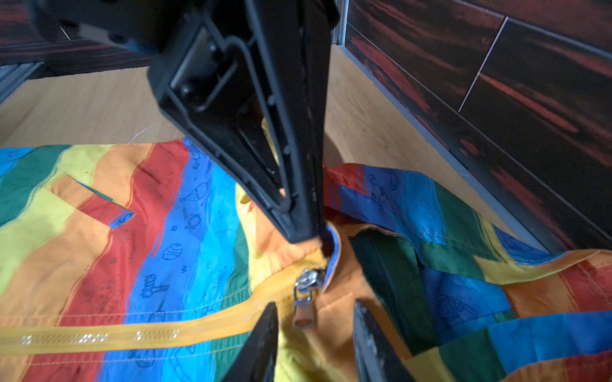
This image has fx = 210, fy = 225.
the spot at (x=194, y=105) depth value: 8.2 centimeters
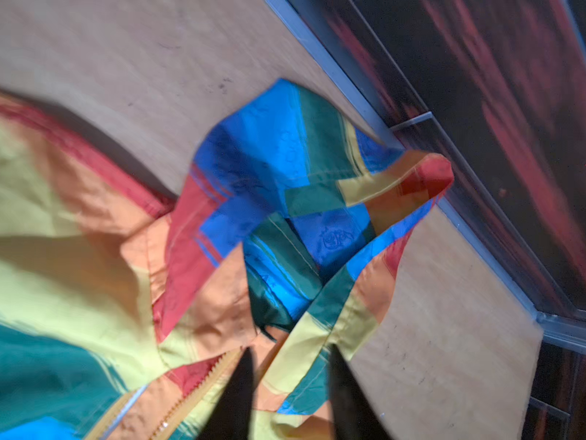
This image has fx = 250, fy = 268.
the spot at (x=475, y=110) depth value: 25.1 centimeters
